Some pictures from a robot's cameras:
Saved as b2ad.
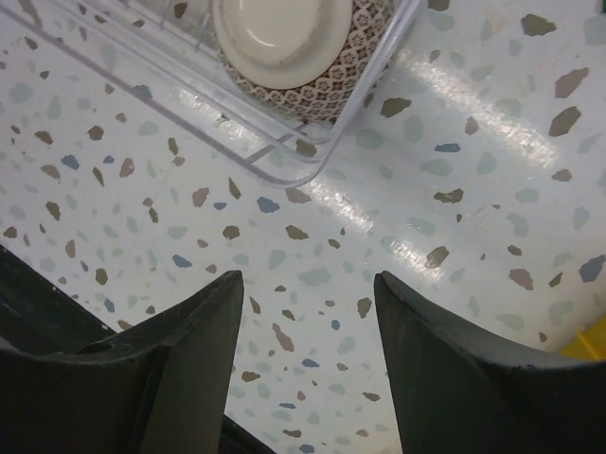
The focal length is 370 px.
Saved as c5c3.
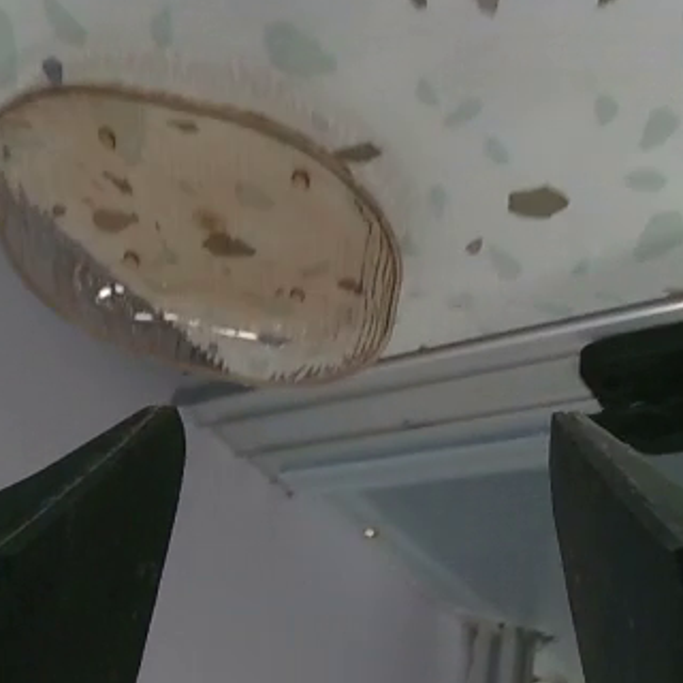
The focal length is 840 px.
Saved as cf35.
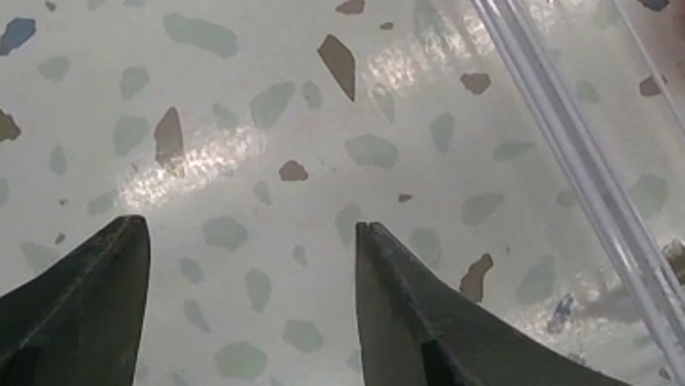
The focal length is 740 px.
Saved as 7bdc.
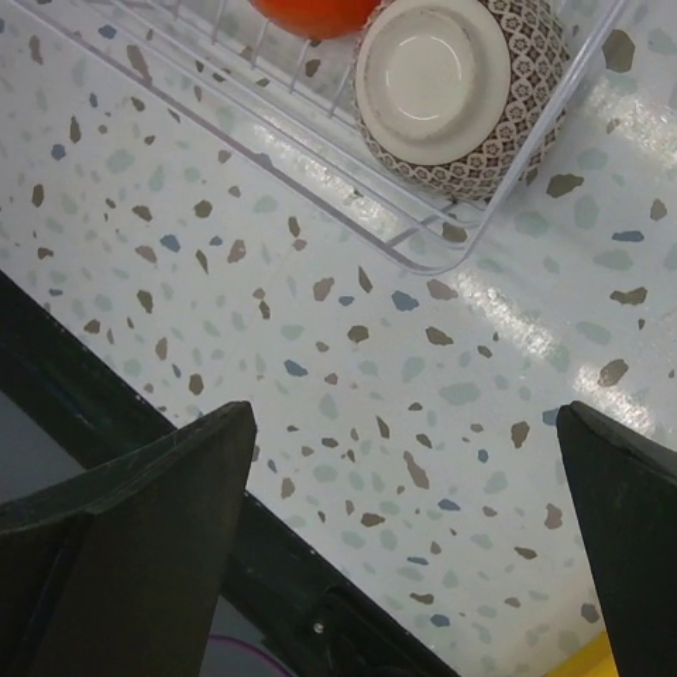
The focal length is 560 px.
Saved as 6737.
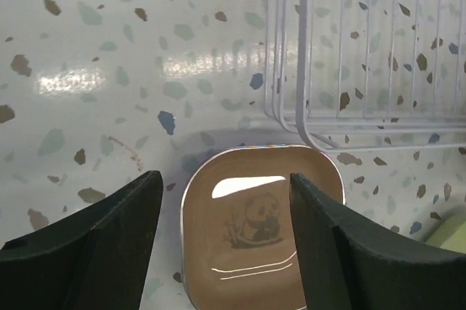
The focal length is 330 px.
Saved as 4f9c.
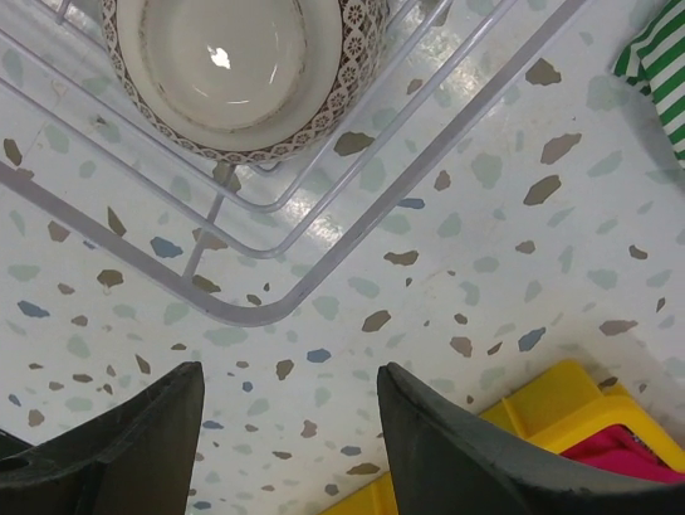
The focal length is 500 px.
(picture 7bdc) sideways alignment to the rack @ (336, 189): Left by 5 centimeters
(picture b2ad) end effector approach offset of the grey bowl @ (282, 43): 11 centimeters
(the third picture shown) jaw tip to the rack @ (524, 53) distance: 17 centimeters
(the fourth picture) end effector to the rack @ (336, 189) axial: 23 centimeters
